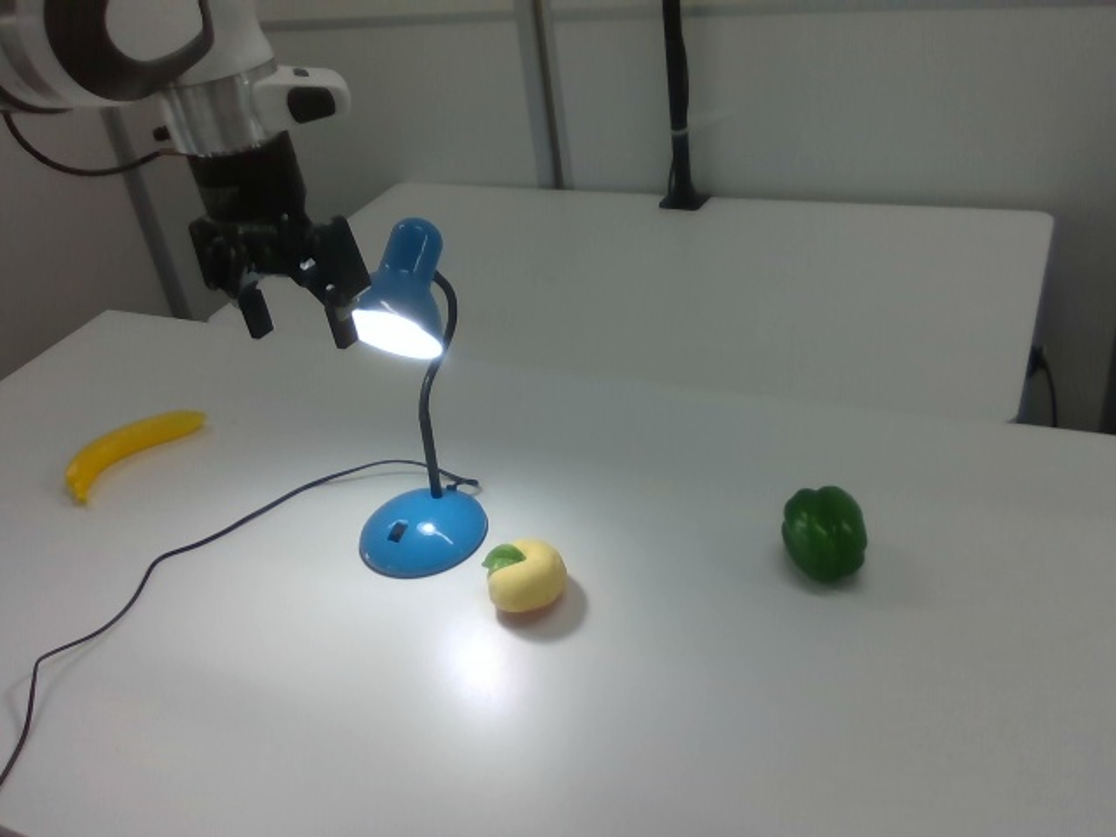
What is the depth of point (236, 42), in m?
0.715
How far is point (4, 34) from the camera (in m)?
0.627
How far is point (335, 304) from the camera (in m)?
0.807
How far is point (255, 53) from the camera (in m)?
0.727
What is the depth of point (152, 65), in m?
0.645
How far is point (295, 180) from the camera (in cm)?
78.2
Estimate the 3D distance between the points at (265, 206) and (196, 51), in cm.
12.2
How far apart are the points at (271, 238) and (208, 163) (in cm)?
6.9
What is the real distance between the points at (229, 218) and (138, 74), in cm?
14.4
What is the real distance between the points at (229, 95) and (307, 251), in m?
0.133
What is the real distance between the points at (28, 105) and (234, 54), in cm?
13.4
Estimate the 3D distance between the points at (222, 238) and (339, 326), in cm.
11.9
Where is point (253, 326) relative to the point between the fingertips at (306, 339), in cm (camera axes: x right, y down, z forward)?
-4.5, -1.1, 0.8
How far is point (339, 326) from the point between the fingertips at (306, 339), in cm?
5.3
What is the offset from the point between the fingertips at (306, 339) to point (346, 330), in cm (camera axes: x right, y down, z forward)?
4.0, -0.4, -3.9
